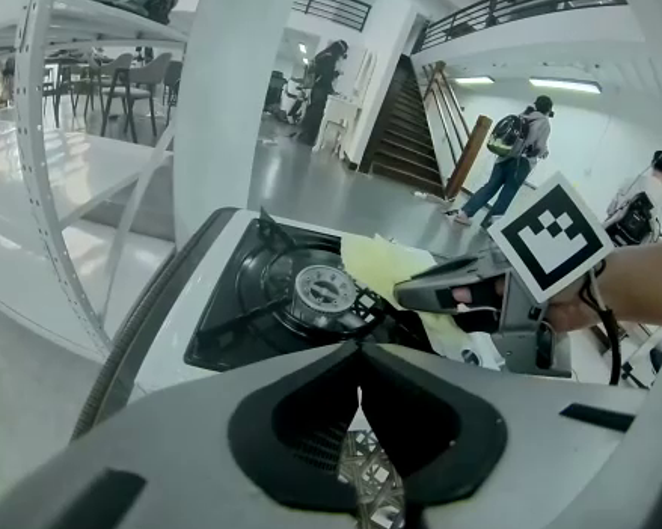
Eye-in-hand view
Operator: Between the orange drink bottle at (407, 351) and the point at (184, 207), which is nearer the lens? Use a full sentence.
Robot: This photo doesn't show any orange drink bottle.
